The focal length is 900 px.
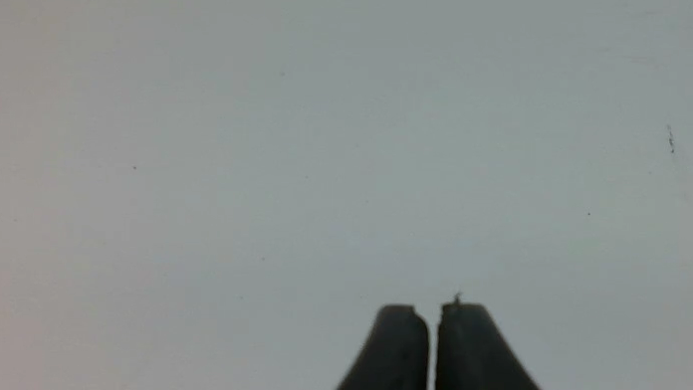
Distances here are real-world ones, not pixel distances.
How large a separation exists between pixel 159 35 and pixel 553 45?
17.8 cm

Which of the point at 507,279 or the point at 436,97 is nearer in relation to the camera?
the point at 507,279

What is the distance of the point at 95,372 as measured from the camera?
0.28m

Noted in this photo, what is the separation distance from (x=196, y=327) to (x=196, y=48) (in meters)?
0.16

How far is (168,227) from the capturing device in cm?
32.5

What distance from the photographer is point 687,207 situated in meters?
0.32

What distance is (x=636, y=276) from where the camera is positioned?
299 mm

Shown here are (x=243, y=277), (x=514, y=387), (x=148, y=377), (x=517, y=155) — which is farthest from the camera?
(x=517, y=155)

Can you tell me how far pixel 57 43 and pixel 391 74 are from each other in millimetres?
151

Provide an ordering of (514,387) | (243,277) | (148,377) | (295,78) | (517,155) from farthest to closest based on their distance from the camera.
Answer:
1. (295,78)
2. (517,155)
3. (243,277)
4. (148,377)
5. (514,387)

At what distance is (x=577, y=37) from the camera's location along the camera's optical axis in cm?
40.1

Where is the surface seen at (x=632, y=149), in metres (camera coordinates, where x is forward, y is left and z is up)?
(0.344, -0.112, 0.018)

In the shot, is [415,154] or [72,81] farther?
[72,81]

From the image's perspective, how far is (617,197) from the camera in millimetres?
326

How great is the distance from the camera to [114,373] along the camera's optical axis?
28.2 cm

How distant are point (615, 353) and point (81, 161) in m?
0.21

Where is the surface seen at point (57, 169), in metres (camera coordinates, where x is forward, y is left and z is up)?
(0.350, 0.109, 0.010)

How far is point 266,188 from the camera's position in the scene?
33.7cm

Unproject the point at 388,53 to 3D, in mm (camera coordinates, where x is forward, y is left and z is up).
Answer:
(398, -19, 63)

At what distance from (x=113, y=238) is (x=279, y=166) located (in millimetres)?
65

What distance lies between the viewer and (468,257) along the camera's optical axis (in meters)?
0.31

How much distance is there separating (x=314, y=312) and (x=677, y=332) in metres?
0.12

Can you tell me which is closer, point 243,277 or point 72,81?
point 243,277
